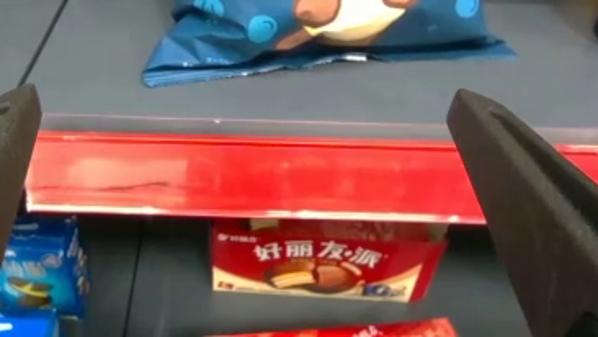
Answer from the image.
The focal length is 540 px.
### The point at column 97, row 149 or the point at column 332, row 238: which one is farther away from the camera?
The point at column 332, row 238

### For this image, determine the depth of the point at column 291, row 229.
About 58.8 cm

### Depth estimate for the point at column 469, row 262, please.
About 70.6 cm

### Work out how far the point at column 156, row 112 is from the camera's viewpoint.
About 25.3 cm

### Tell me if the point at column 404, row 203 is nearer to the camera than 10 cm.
No

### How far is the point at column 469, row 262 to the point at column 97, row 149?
About 56.2 cm

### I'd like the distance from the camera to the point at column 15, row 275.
About 53.7 cm

